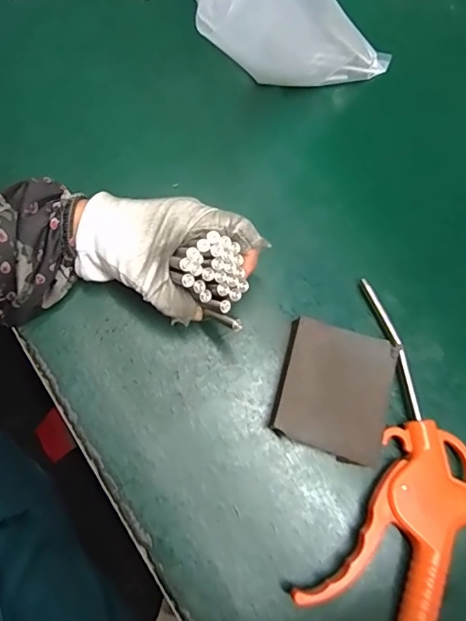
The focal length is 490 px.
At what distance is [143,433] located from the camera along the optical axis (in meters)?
0.336

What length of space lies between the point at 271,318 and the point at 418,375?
11.0 cm

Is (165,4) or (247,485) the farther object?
(165,4)

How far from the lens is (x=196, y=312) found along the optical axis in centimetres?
32.2

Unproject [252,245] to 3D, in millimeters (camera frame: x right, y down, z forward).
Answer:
(11, -43, 308)

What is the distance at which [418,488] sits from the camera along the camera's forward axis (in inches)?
12.82

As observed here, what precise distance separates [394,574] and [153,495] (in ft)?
0.515

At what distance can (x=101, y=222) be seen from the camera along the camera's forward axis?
1.014 ft

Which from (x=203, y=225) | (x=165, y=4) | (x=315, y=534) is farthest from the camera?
(x=165, y=4)

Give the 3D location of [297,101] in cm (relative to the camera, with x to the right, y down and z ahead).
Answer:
(5.7, -18.8, 41.7)

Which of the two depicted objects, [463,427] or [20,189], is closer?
[20,189]

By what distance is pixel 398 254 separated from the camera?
15.48 inches

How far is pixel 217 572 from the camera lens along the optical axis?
31.9cm

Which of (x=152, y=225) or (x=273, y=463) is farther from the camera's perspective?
(x=273, y=463)

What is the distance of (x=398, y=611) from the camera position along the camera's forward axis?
0.317m

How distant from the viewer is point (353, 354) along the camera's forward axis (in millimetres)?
335

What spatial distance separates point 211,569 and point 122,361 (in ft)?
0.455

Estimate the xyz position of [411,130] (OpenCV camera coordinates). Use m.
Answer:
(0.161, -0.166, 0.433)

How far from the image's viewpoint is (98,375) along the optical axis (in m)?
0.340

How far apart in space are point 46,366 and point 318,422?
185 millimetres

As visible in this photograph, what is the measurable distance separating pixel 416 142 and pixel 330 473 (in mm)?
292

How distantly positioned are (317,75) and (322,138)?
0.053 metres

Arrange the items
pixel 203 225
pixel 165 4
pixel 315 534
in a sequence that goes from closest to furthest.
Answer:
pixel 203 225 < pixel 315 534 < pixel 165 4
